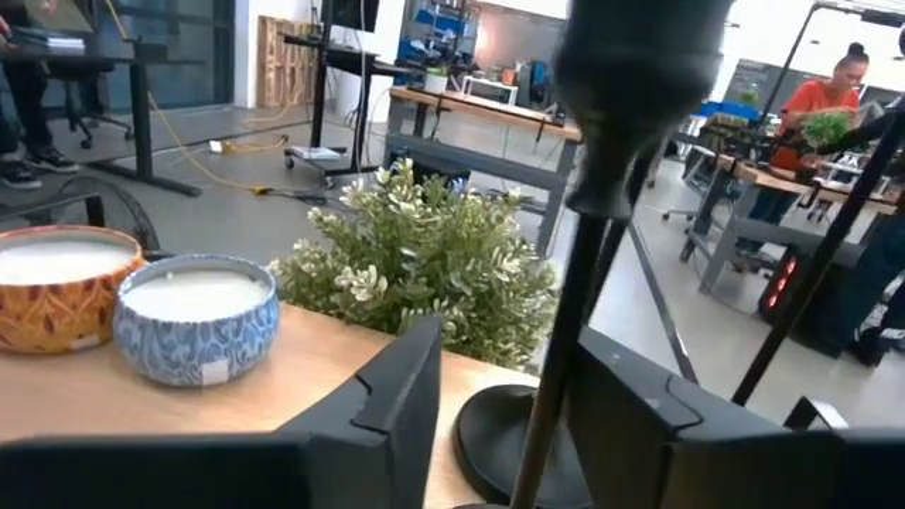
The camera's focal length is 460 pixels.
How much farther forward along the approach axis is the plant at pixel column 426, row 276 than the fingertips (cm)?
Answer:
14.2 cm
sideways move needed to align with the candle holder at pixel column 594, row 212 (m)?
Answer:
right: 0.011 m
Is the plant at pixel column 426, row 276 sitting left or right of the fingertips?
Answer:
left
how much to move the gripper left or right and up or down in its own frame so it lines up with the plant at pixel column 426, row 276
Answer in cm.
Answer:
left: 3.1 cm, down: 4.6 cm
